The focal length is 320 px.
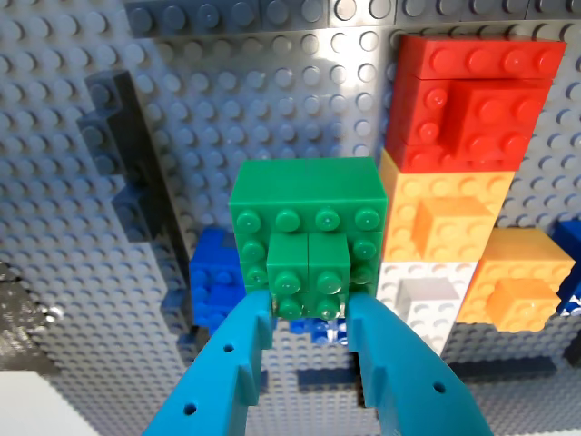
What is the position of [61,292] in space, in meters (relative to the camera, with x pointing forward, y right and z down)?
(0.142, -0.104, 0.034)

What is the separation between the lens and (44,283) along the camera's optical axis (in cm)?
13.7

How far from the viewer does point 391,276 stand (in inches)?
4.16

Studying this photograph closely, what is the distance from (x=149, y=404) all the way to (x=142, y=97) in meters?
0.196

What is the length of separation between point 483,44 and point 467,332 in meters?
0.137

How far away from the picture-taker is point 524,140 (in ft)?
0.224

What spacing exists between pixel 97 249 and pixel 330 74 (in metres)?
0.109

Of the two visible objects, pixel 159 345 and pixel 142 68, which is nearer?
pixel 142 68

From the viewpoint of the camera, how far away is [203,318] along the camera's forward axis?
113mm

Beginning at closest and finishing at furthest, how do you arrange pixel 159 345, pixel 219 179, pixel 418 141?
pixel 418 141
pixel 219 179
pixel 159 345

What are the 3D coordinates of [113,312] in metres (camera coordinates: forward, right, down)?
(0.148, -0.085, 0.044)

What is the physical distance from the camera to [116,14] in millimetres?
81

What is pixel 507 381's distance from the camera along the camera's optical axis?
6.71 inches

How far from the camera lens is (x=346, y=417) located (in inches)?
8.23

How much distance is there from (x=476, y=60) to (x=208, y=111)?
0.227 ft

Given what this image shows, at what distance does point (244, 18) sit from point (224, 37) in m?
0.013

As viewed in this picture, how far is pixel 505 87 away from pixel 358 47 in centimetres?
3.8

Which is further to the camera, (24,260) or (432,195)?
(24,260)

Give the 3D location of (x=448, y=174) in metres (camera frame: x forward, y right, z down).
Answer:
(0.086, 0.042, -0.011)

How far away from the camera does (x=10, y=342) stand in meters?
0.162

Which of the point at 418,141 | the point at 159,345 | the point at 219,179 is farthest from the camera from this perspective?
the point at 159,345

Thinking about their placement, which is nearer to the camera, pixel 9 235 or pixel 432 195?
pixel 432 195

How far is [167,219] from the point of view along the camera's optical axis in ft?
0.358
